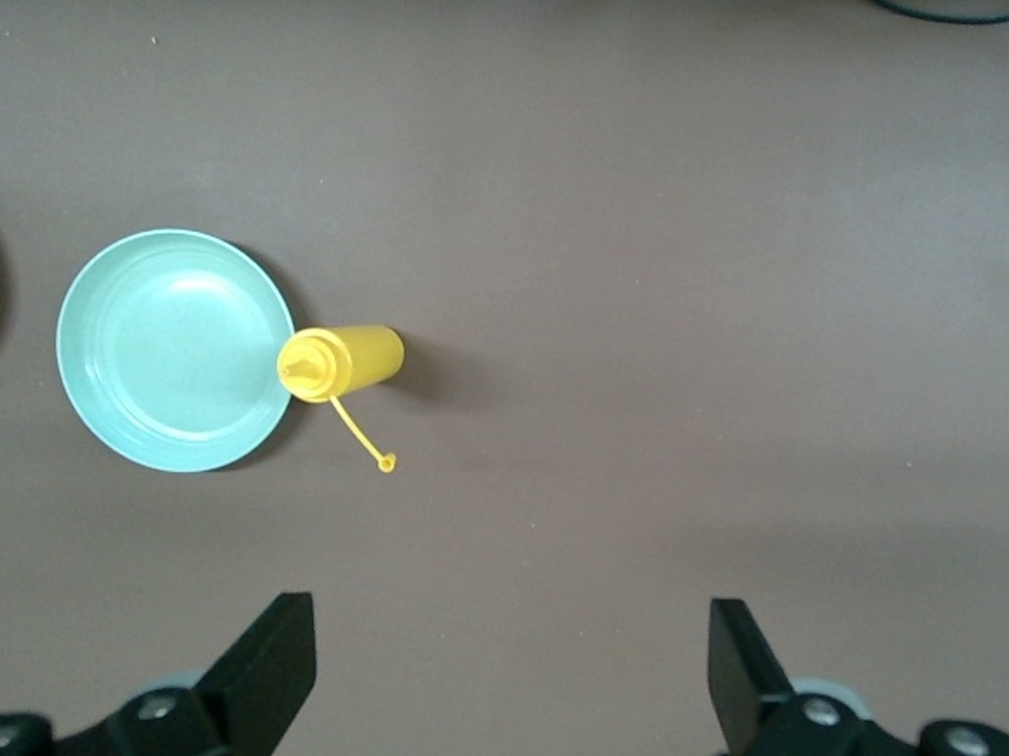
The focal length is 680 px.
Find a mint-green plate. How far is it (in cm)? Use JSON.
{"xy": [176, 328], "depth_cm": 56.1}
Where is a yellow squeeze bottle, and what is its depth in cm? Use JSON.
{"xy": [335, 363], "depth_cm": 42.0}
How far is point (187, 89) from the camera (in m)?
0.55
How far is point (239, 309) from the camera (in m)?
0.56
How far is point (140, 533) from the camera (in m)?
0.59
